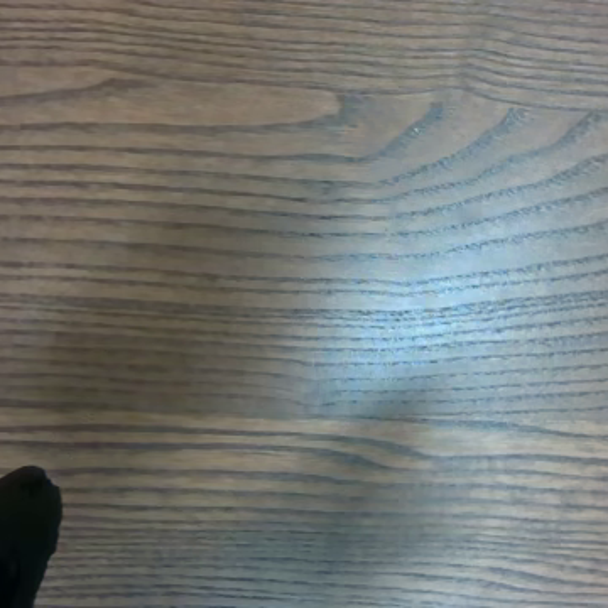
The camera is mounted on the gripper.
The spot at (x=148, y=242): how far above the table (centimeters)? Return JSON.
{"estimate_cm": 0.0}
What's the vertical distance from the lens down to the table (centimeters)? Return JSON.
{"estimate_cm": 20.3}
